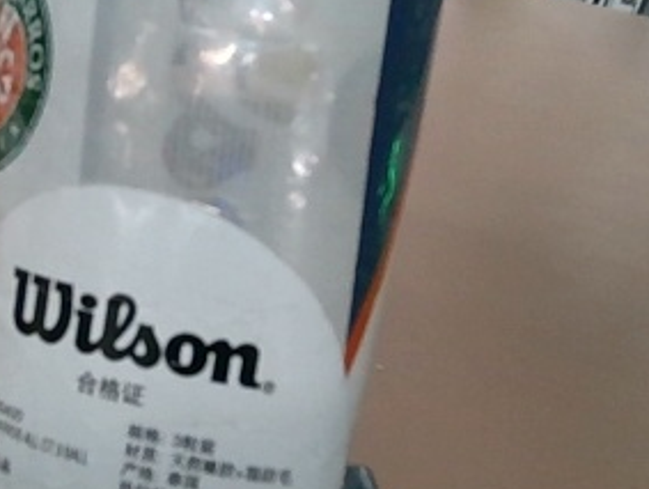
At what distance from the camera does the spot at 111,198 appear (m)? approx. 0.108 m
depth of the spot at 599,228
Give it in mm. approx. 572 mm
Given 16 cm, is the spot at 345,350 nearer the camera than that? yes
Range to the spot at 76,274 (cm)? approx. 11.0 cm
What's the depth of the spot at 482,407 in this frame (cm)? approx. 37.9 cm
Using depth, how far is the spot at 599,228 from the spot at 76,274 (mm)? approx. 503 mm
